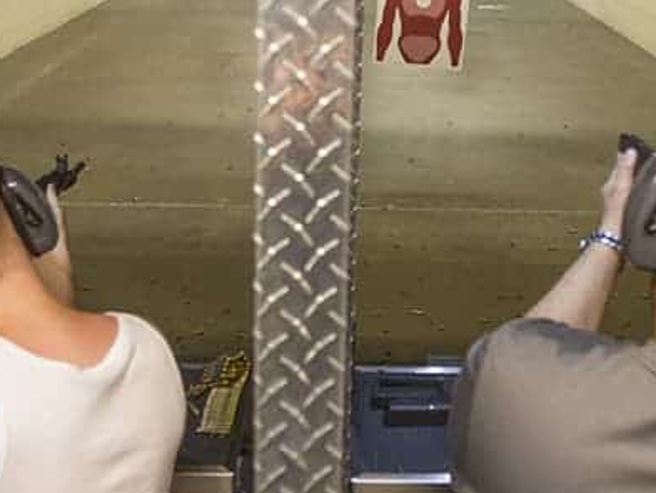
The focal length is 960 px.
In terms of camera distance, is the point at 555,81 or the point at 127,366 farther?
the point at 555,81

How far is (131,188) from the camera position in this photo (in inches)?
203

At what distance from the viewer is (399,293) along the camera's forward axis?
410 cm

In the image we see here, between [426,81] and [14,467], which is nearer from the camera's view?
[14,467]

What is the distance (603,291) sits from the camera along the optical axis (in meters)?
1.27

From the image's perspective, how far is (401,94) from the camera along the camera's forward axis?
23.4ft

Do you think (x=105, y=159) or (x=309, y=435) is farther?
(x=105, y=159)

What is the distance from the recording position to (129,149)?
5724 millimetres

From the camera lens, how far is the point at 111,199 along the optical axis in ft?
16.3

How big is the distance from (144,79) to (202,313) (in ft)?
12.8

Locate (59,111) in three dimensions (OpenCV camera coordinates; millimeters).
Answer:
(-1805, -913, 6471)

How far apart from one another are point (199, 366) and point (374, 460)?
0.55m

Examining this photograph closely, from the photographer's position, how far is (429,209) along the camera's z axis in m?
4.92

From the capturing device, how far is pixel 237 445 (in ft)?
5.42

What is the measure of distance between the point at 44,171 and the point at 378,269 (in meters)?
2.06

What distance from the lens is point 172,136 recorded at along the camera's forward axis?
5.99 metres

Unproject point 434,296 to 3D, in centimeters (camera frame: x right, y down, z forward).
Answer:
(45, 21, 408)

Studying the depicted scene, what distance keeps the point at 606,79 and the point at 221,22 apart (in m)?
4.10

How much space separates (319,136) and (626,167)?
1.58 feet

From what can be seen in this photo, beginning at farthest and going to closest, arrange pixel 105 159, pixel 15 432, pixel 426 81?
pixel 426 81, pixel 105 159, pixel 15 432

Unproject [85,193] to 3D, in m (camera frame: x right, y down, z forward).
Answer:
(-1.27, -0.28, 5.08)

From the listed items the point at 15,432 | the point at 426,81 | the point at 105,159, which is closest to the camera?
the point at 15,432

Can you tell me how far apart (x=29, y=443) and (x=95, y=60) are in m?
7.34
